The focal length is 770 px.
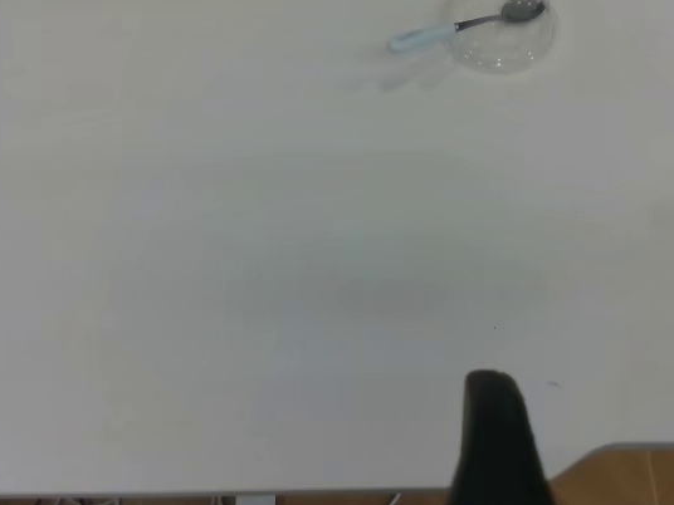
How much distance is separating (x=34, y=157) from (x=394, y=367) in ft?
0.96

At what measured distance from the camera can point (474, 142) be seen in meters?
0.54

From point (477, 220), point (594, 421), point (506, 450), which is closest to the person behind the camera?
point (506, 450)

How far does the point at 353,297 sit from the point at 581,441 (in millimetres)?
163

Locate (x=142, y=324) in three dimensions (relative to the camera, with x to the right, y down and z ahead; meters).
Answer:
(-0.122, 0.046, 0.495)

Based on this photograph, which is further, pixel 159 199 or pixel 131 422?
pixel 159 199

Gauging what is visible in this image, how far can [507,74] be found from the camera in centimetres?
56.4

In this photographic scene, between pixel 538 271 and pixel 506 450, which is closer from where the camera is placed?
pixel 506 450

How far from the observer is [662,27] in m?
0.57

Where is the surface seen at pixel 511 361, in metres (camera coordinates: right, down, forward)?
(0.107, 0.067, 0.471)

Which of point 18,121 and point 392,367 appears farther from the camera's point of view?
point 18,121

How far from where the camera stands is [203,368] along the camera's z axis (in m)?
0.48

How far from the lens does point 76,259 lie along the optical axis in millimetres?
517

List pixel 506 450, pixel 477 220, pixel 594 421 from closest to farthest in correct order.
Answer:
pixel 506 450, pixel 594 421, pixel 477 220

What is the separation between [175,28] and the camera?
596 mm

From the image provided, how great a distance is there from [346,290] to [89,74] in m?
0.26

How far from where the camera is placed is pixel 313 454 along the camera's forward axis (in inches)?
17.88

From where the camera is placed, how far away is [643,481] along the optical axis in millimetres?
1112

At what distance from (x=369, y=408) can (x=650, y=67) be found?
32.6cm

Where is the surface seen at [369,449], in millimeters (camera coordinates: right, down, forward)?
(19, 116, 453)

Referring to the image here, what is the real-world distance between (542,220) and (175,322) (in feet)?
0.82

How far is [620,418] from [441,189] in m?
0.19

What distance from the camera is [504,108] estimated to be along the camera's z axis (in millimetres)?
551
